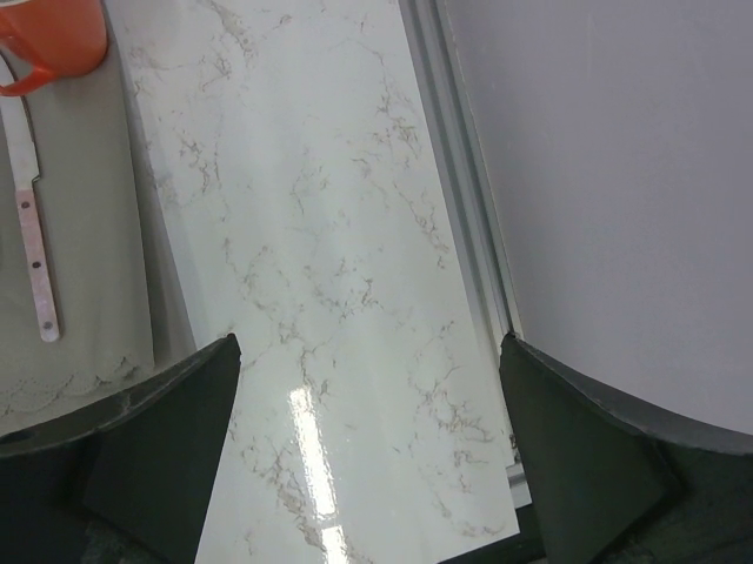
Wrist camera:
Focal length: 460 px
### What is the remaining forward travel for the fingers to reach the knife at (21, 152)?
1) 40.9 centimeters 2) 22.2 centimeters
2

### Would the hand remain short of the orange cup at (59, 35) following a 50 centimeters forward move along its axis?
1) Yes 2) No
2

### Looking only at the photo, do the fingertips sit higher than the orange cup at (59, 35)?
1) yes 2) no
2

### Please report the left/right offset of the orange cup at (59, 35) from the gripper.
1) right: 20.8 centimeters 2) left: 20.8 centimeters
2

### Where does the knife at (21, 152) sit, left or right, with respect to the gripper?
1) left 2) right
1

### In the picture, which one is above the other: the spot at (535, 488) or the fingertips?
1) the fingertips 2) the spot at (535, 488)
1

